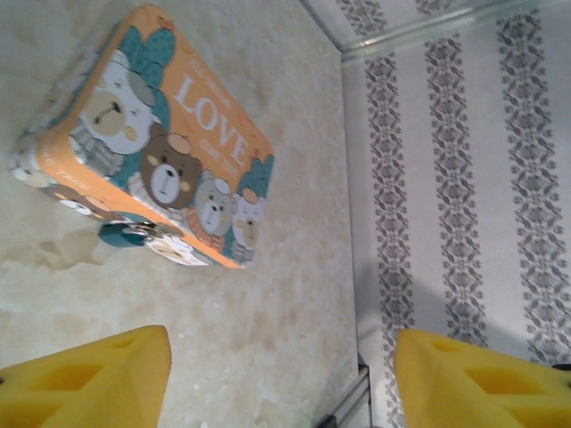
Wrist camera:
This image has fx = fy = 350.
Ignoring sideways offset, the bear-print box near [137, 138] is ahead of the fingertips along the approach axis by 141 mm.
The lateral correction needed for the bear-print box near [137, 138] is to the left.
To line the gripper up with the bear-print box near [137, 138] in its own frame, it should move 87 mm left and 22 mm up.
